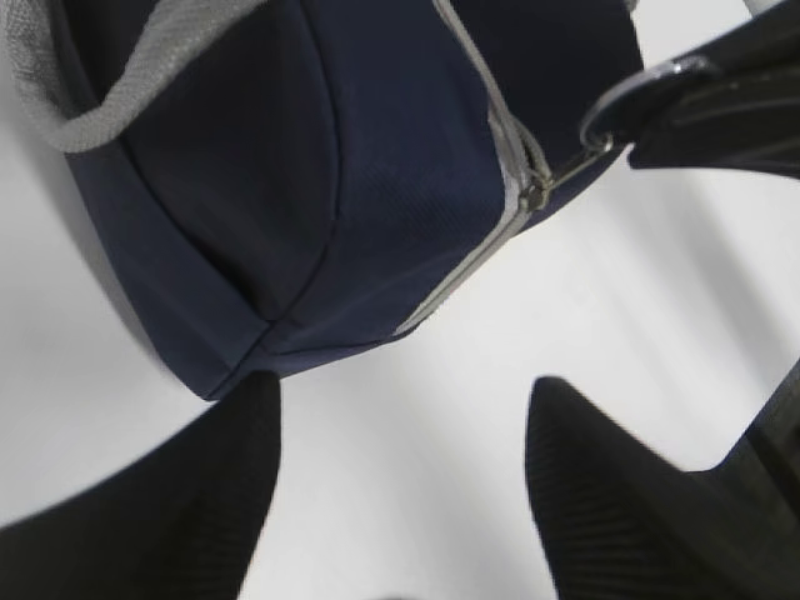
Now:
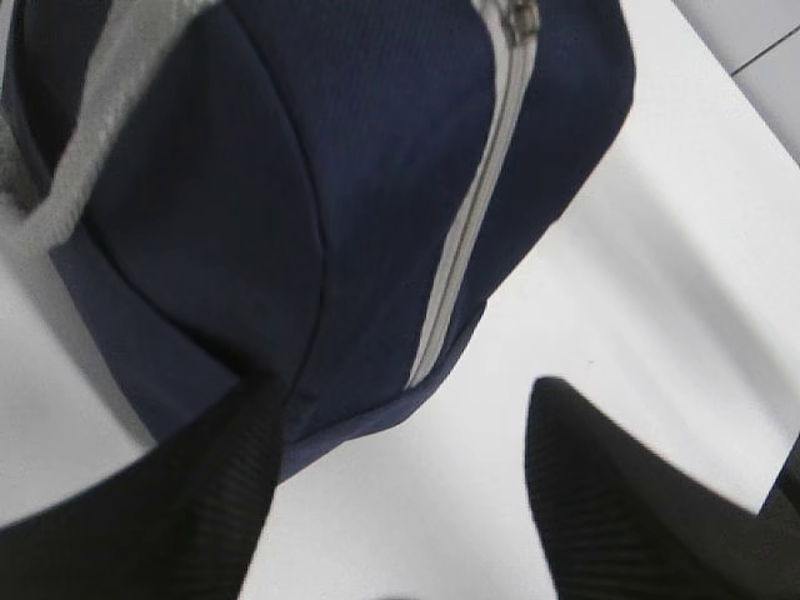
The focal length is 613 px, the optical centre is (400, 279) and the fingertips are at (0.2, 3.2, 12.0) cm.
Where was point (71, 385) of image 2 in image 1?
[77, 276]
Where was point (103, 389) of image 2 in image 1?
[106, 282]
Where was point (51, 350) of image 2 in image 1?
[61, 241]
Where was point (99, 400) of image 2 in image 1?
[101, 294]
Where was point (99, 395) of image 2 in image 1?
[101, 289]
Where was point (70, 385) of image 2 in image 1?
[76, 276]
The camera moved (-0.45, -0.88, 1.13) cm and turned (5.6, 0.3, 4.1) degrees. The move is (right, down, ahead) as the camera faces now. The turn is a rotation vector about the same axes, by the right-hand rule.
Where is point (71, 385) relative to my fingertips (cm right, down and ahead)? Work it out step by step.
Same point in image 1: (77, 276)
Lens distortion: small
With the camera's turn undone = (77, 276) rotated by (-5.6, -0.3, -4.1) degrees = (74, 360)
Parallax in y = 360 - 385 = -25 px
Pixels from centre = 360 - 279 = 81 px
Depth = (focal length × move down - pixels from centre × move ahead) / parallax = (613 × (-0.88) - 81 × 1.13) / (-25) = (-539.44 - 91.53) / (-25) = -630.97 / (-25) = 25.2 cm
Right of the camera ≈ -13.3 cm
Down from the camera ≈ 4.3 cm
Offset = (right, down, depth) - fingertips = (-13.3, 4.3, 25.2) - (0.2, 3.2, 12.0) = (-13.5, 1.1, 13.2) cm
Between the fingers? no
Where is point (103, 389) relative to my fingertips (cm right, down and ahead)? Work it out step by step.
Same point in image 1: (106, 282)
Lens distortion: small
With the camera's turn undone = (106, 282) rotated by (-5.6, -0.3, -4.1) degrees = (103, 364)
Parallax in y = 364 - 389 = -25 px
Pixels from centre = 364 - 279 = 85 px
Depth = (focal length × move down - pixels from centre × move ahead) / parallax = (613 × (-0.88) - 85 × 1.13) / (-25) = (-539.44 - 96.05) / (-25) = -635.49 / (-25) = 25.4 cm
Right of the camera = (x - centre x) × depth / focal length = (103 - 400) × 25.4 / 613 = -12.3 cm
Down from the camera = (y - centre y) × depth / focal length = (389 - 279) × 25.4 / 613 = 4.6 cm
Offset = (right, down, depth) - fingertips = (-12.3, 4.6, 25.4) - (0.2, 3.2, 12.0) = (-12.5, 1.4, 13.4) cm
Between the fingers? no
